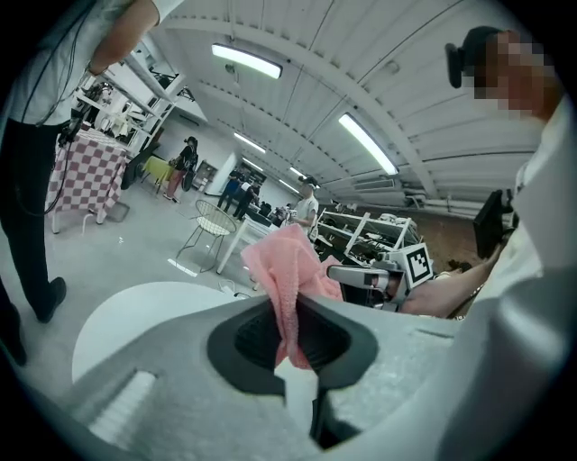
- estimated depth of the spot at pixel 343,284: 19.2 cm.
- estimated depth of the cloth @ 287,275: 9.7 cm.
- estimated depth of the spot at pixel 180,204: 262.2 cm.
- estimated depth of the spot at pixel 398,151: 170.0 cm.
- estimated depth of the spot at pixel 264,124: 317.8 cm.
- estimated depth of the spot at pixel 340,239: 331.4 cm.
